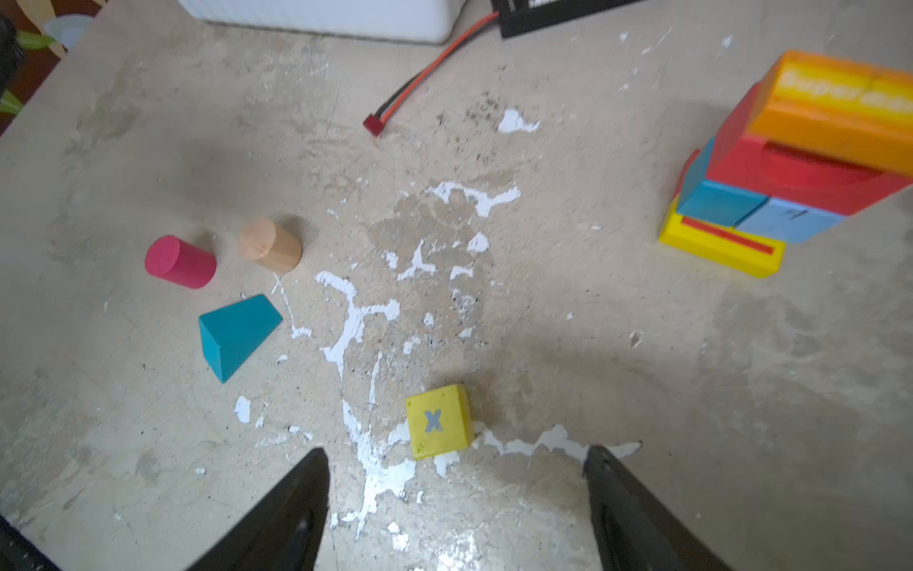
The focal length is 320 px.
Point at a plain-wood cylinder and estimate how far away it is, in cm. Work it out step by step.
Pixel: (271, 246)
Opposite edges: (261, 265), (280, 226)
Apparent size = sqrt((280 - 261)^2 + (265 - 226)^2) = 43 px
True size: about 2.8 cm
Depth = focal length * true size / apparent size = 320 * 2.8 / 43 = 20.8 cm
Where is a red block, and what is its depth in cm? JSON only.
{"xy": [752, 163], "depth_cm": 14.4}
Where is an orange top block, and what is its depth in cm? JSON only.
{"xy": [832, 108], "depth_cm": 11.8}
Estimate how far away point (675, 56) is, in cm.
24.2
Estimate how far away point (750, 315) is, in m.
0.18
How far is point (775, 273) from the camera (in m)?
0.18
